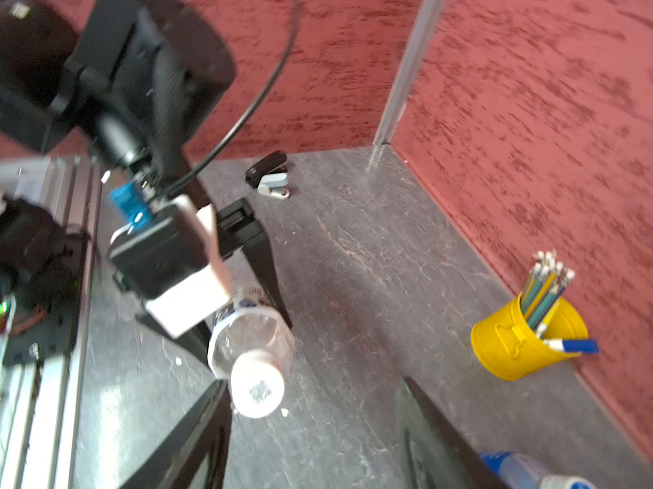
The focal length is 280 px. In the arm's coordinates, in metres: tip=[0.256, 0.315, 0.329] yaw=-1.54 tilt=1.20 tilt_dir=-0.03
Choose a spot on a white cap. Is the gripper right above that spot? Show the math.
White cap: pixel (256, 374)
Where the gripper would land: (270, 473)
Gap right in the picture: about -0.021 m
Gap up in the picture: about 0.023 m
Picture right, in the arm's axes = (cos(yaw), sin(yaw)) = (cos(-1.54), sin(-1.54)) = (0.031, -1.000)
Picture up, in the arm's axes = (-sin(yaw), cos(yaw)) = (1.000, 0.031)
Move = gap right * picture right + gap up * picture up = -0.021 * (0.031, -1.000) + 0.023 * (1.000, 0.031) = (0.022, 0.022) m
New position = tip + move = (0.256, 0.315) + (0.022, 0.022) = (0.278, 0.337) m
Distance to move = sqrt(0.022^2 + 0.022^2) = 0.031 m
Lined up (within 0.02 m)? 0.031 >= 0.02, so no
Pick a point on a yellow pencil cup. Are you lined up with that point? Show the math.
Yellow pencil cup: pixel (511, 352)
Where the gripper would land: (270, 473)
Gap right in the picture: about 0.327 m
Gap up in the picture: about 0.127 m
Picture right, in the arm's axes = (cos(yaw), sin(yaw)) = (cos(-1.54), sin(-1.54)) = (0.031, -1.000)
Picture up, in the arm's axes = (-sin(yaw), cos(yaw)) = (1.000, 0.031)
Move = gap right * picture right + gap up * picture up = 0.327 * (0.031, -1.000) + 0.127 * (1.000, 0.031) = (0.137, -0.323) m
New position = tip + move = (0.256, 0.315) + (0.137, -0.323) = (0.393, -0.008) m
Distance to move = sqrt(0.137^2 + (-0.323)^2) = 0.351 m
Lined up (within 0.02 m)? 0.351 >= 0.02, so no
